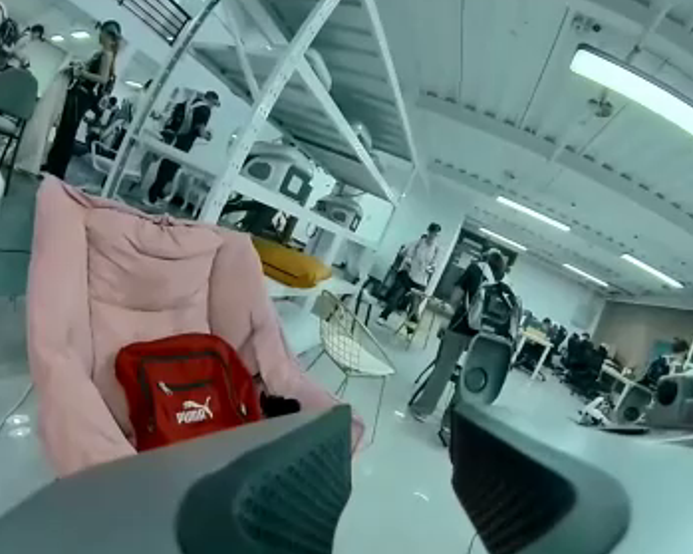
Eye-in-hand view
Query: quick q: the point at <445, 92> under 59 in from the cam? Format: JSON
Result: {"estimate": false}
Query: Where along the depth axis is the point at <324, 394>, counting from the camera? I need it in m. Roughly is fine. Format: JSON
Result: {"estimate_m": 0.78}
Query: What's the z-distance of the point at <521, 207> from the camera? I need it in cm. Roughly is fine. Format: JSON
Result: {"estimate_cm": 367}
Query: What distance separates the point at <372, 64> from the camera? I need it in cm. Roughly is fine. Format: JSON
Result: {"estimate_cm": 131}
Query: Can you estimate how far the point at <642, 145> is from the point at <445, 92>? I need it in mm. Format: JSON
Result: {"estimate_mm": 2063}
